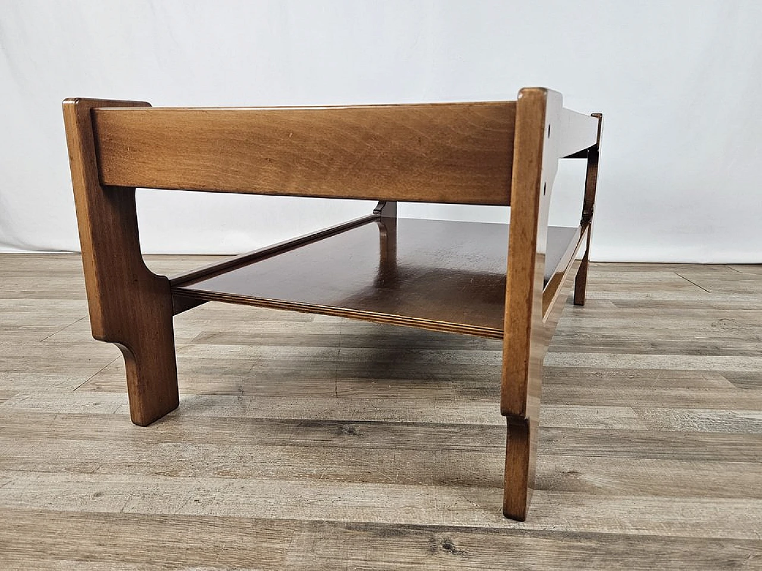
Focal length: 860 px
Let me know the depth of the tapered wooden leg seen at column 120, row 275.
1.172 meters.

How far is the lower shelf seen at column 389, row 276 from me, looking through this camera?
1.358 meters.

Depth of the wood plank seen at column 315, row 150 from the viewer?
0.983 meters.

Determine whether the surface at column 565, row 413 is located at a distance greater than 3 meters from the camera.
No.

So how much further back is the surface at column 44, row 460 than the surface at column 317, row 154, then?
0.179 meters.

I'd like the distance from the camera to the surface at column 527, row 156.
0.890 meters.

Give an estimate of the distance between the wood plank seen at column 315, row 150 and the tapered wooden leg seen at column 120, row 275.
0.365 meters.

